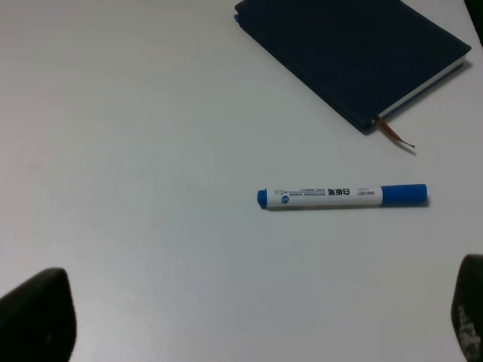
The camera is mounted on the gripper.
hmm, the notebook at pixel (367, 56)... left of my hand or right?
Right
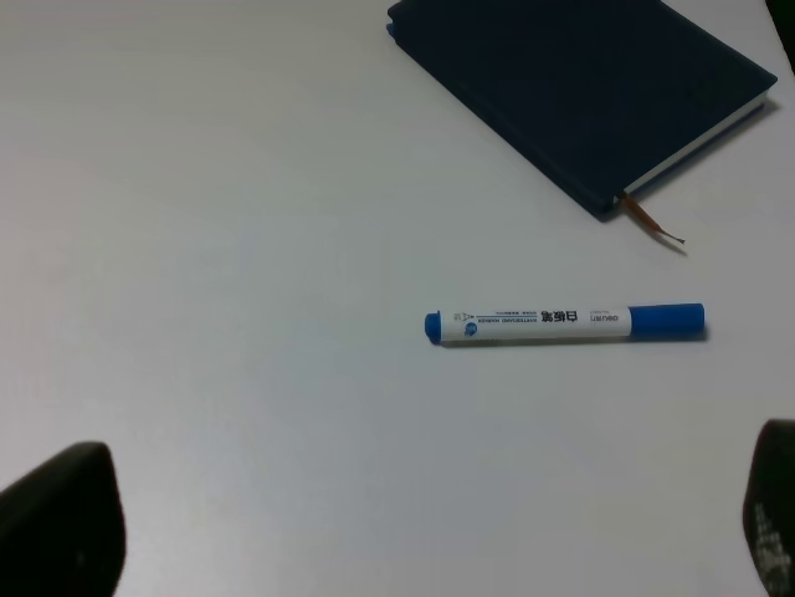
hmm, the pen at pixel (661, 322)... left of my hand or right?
Right
